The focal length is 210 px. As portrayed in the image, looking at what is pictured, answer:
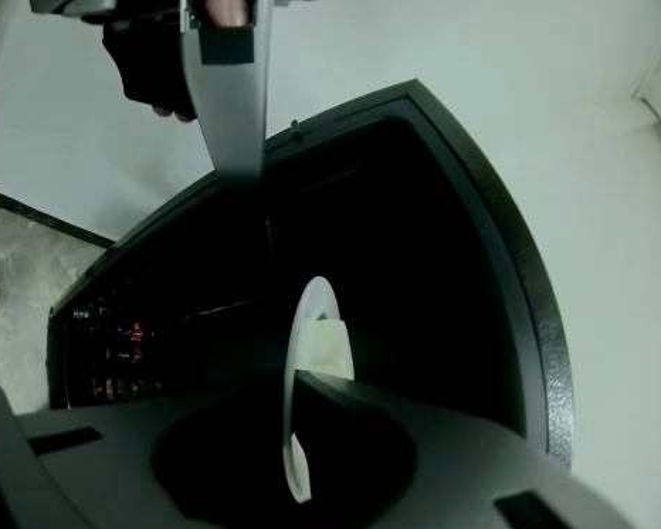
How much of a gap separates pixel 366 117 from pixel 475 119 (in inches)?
25.54

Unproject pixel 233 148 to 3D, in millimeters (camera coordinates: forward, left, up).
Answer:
(83, 42, 53)

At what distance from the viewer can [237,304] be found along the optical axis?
19.14 inches

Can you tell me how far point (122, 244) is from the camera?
20.8 cm

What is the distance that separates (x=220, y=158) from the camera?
85 mm

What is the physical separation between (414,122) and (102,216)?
38.36 inches

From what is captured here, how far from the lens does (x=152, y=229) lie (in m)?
0.188

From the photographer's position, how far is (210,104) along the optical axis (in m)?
0.064

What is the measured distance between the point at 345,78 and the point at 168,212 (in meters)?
0.460

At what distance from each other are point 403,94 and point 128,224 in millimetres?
968

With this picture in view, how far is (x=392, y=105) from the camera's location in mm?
140

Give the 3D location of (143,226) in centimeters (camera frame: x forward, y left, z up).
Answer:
(19.8, 22.1, 4.8)

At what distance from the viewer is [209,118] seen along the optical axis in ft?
0.225

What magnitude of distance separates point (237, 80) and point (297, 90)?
460 millimetres

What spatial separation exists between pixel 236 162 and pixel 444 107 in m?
0.148

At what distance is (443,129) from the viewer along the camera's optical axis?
12.4cm

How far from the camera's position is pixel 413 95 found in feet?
0.448

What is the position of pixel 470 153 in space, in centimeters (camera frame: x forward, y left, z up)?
(11.6, -8.8, 6.8)
